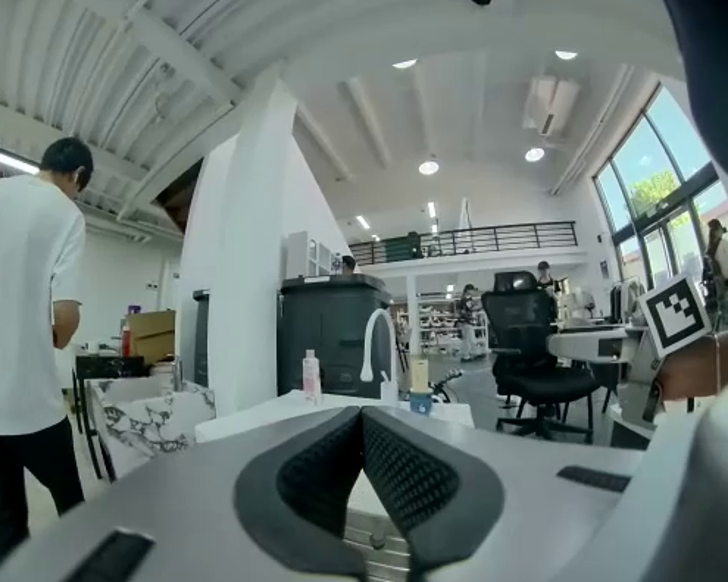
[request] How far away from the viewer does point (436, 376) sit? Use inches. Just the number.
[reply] 129.3
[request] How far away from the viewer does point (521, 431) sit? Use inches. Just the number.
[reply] 40.4
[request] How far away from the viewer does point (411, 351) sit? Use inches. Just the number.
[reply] 234.5
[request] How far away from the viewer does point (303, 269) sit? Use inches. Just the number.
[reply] 91.4
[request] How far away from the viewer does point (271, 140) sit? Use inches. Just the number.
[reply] 41.6
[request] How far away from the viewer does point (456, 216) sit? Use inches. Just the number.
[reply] 242.8
